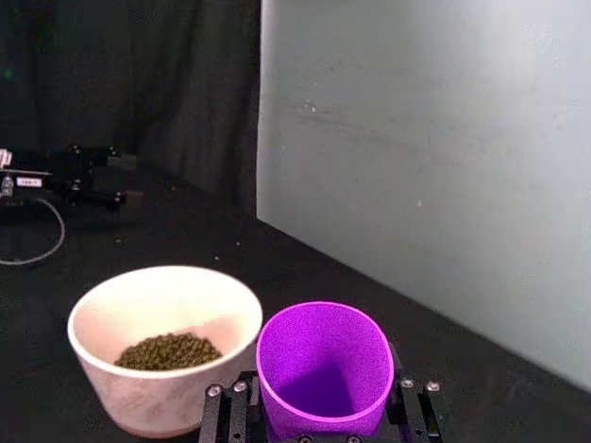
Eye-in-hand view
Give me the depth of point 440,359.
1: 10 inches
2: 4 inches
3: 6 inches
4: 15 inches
4: 15 inches
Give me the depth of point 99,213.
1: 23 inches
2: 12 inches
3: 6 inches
1: 23 inches
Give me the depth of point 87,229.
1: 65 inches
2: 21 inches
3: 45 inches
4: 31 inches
2: 21 inches
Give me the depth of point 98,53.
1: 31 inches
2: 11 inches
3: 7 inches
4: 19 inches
1: 31 inches
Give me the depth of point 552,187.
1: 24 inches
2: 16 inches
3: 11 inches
1: 24 inches
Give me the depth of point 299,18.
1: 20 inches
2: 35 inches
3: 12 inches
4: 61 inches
2: 35 inches
